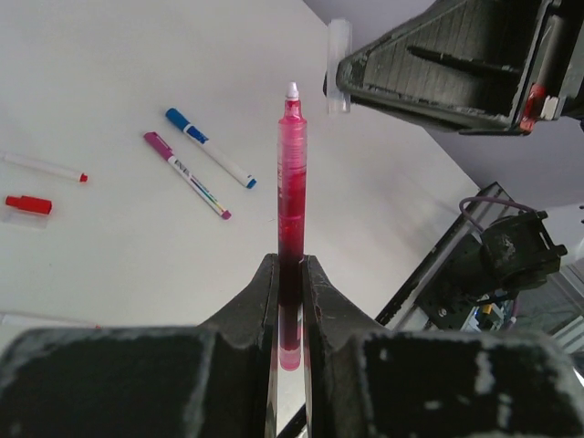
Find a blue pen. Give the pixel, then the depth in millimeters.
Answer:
[210,146], 449 millimeters

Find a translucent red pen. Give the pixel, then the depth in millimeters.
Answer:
[292, 182], 115 millimeters

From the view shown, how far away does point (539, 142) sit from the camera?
0.660m

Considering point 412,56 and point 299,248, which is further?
point 412,56

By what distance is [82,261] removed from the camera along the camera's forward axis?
0.329 m

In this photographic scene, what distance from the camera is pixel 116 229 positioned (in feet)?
1.170

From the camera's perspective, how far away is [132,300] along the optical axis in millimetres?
332

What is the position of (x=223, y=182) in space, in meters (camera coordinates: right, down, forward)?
(-0.089, -0.047, 0.442)

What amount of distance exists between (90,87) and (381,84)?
40.5 centimetres

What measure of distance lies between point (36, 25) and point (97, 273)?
0.337m

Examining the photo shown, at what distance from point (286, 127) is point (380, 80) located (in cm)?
7.1

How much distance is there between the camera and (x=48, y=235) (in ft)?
1.071

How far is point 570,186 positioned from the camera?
66.2 cm

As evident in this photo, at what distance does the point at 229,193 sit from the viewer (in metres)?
0.438

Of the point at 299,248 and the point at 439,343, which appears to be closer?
the point at 439,343

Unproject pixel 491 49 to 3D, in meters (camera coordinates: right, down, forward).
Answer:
(0.090, -0.078, 0.161)

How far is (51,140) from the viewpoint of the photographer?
372 mm

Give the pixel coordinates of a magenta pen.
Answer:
(187, 175)

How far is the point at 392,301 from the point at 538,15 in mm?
380
